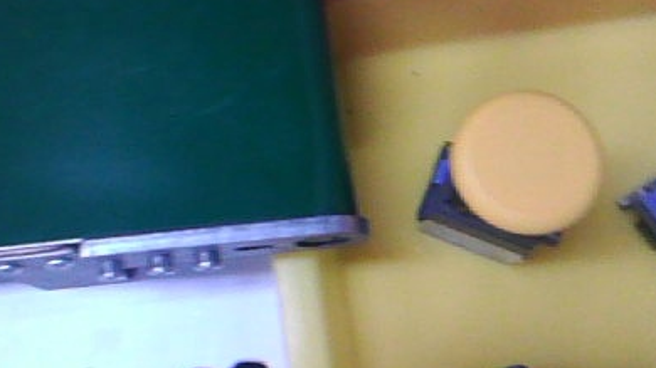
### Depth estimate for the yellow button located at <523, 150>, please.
About 8.5 inches.

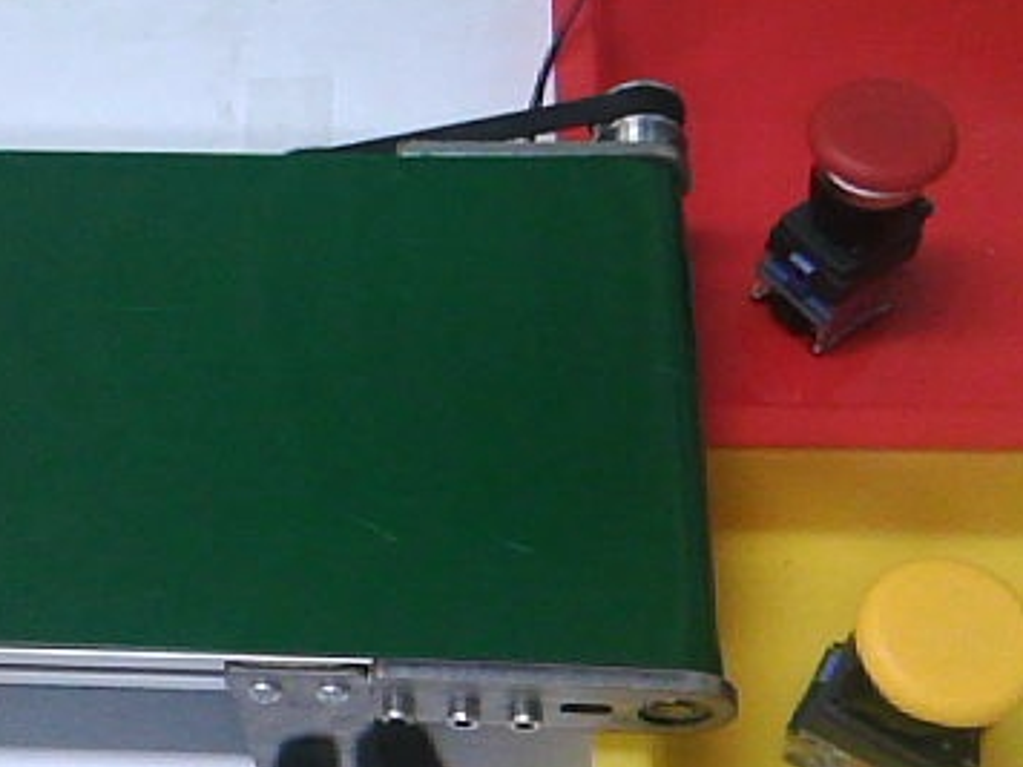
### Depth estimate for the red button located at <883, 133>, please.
About 14.7 inches.

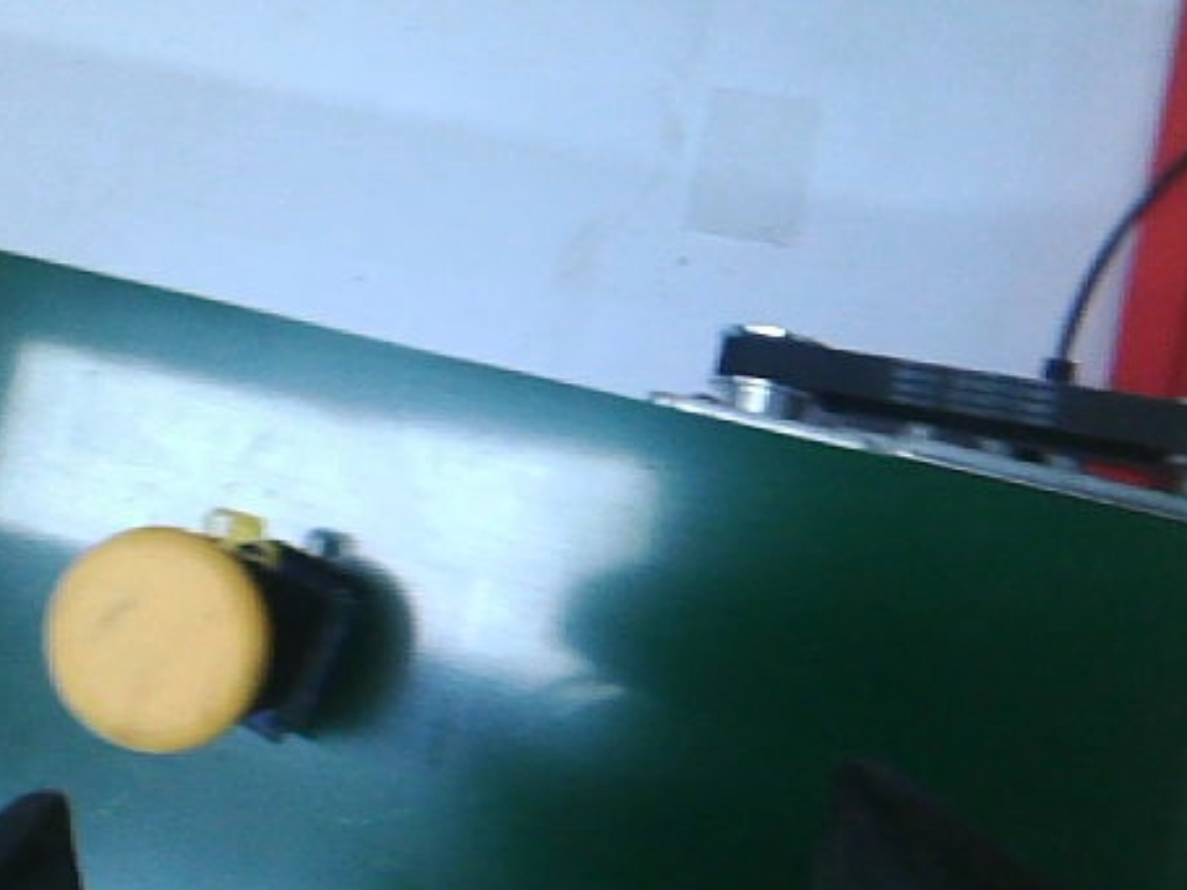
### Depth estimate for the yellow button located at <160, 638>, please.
About 7.1 inches.

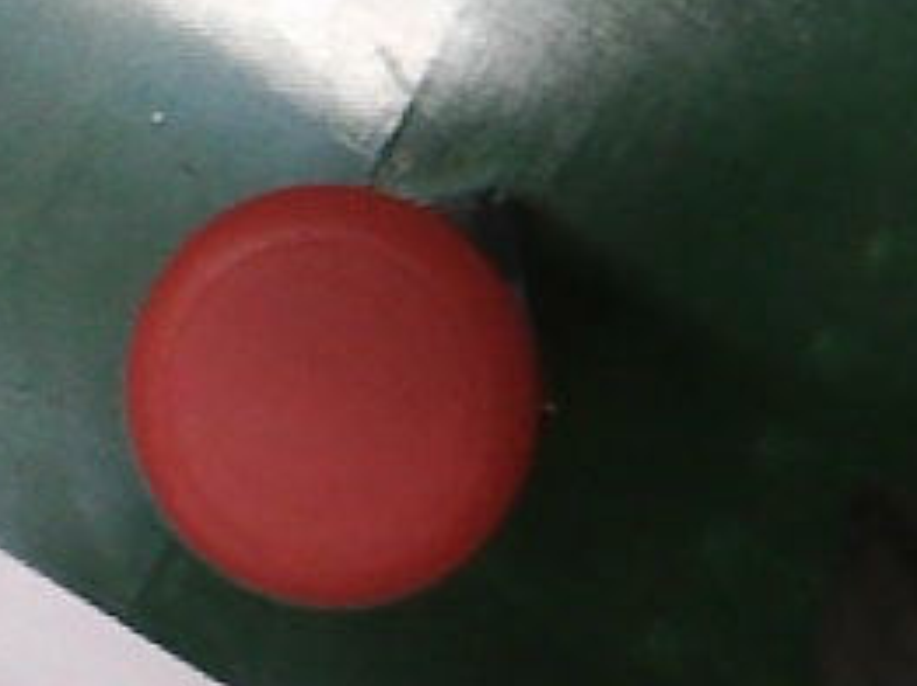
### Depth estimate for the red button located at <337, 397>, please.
About 4.7 inches.

